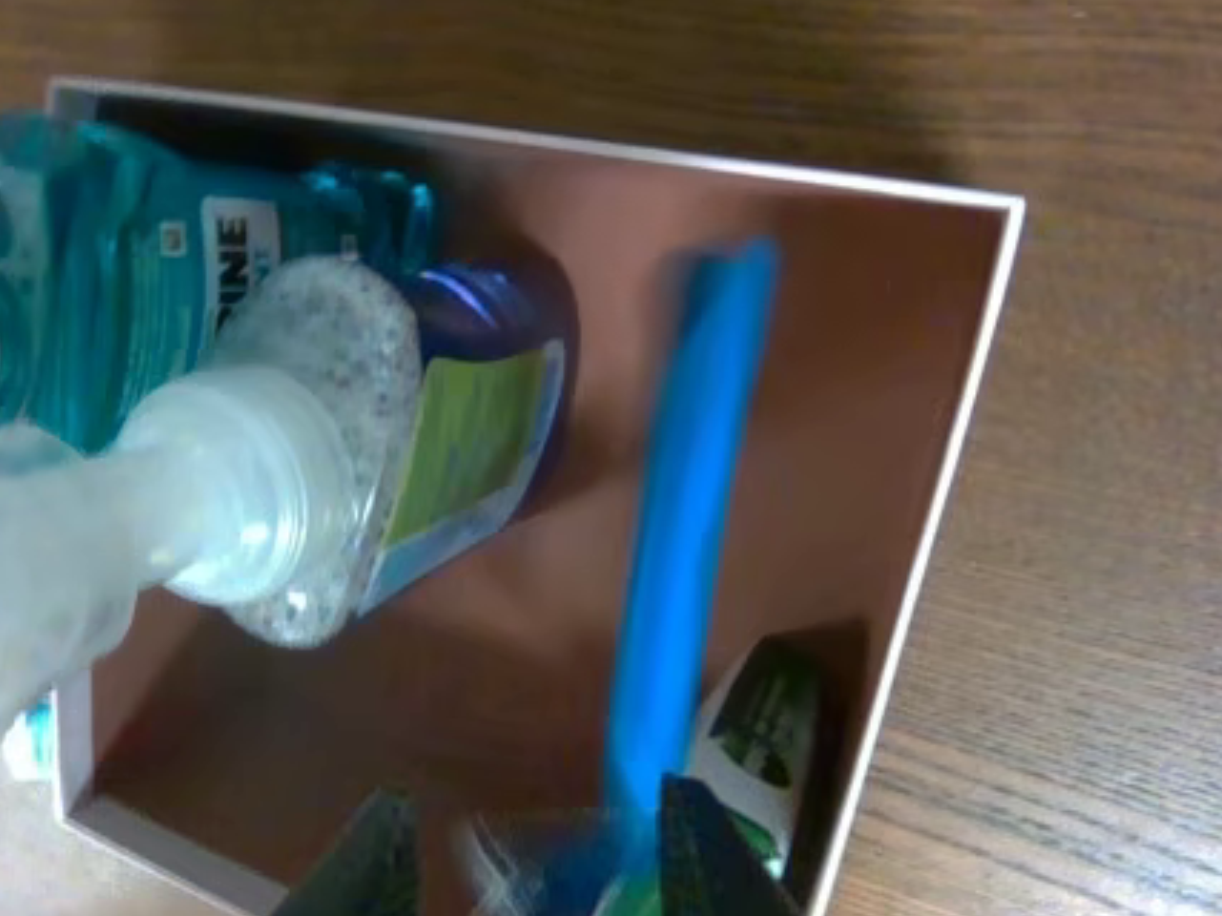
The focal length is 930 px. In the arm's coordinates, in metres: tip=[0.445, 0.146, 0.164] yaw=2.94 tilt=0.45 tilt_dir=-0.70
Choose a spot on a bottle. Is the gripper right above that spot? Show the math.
Bottle: at (310, 470)
Spot straight below the gripper: (761, 497)
Gap right in the image ≈ -0.061 m
Gap up in the image ≈ 0.023 m
Image right, in the arm's axes = (cos(yaw), sin(yaw)) = (cos(2.94), sin(2.94)) = (-0.980, 0.200)
Image up, in the arm's axes = (-sin(yaw), cos(yaw)) = (-0.200, -0.980)
Move = gap right × image right + gap up × image up = -0.061 × (-0.980, 0.200) + 0.023 × (-0.200, -0.980) = (0.055, -0.035) m
Goal = tip + move = (0.445, 0.146) + (0.055, -0.035) = (0.500, 0.111) m
Length of the move = √(0.055² + (-0.035)²) = 0.065 m
Lined up (within 0.02 m)? 0.065 ≥ 0.02, so no
